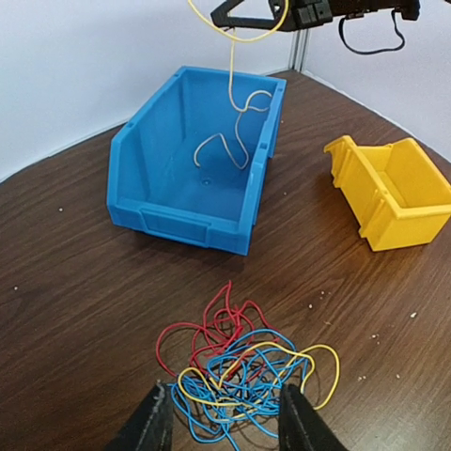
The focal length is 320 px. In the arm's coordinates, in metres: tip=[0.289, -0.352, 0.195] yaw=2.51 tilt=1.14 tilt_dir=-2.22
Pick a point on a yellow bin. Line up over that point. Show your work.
Yellow bin: pixel (376, 178)
Spot straight below the gripper: (216, 438)
Error right in the picture ≈ 0.171 m
Error up in the picture ≈ 0.238 m
Picture right, in the arm's axes = (cos(yaw), sin(yaw)) = (cos(2.51), sin(2.51)) = (-0.807, 0.590)
Picture up, in the arm's axes = (-sin(yaw), cos(yaw)) = (-0.590, -0.807)
Move = error right · picture right + error up · picture up = 0.171 · (-0.807, 0.590) + 0.238 · (-0.590, -0.807) = (-0.278, -0.091) m
Goal = tip + move = (0.289, -0.352) + (-0.278, -0.091) = (0.011, -0.443) m
Distance to move = √((-0.278)² + (-0.091)²) = 0.293 m
Already lined up (within 0.02 m)? 0.293 ≥ 0.02, so no
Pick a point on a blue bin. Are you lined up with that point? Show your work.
Blue bin: pixel (192, 218)
Spot straight below the gripper: (216, 438)
Error right in the picture ≈ -0.028 m
Error up in the picture ≈ 0.191 m
Picture right, in the arm's axes = (cos(yaw), sin(yaw)) = (cos(2.51), sin(2.51)) = (-0.807, 0.590)
Picture up, in the arm's axes = (-sin(yaw), cos(yaw)) = (-0.590, -0.807)
Move = error right · picture right + error up · picture up = -0.028 · (-0.807, 0.590) + 0.191 · (-0.590, -0.807) = (-0.090, -0.171) m
Goal = tip + move = (0.289, -0.352) + (-0.090, -0.171) = (0.199, -0.523) m
Distance to move = √((-0.090)² + (-0.171)²) = 0.193 m
Lined up (within 0.02 m)? 0.193 ≥ 0.02, so no
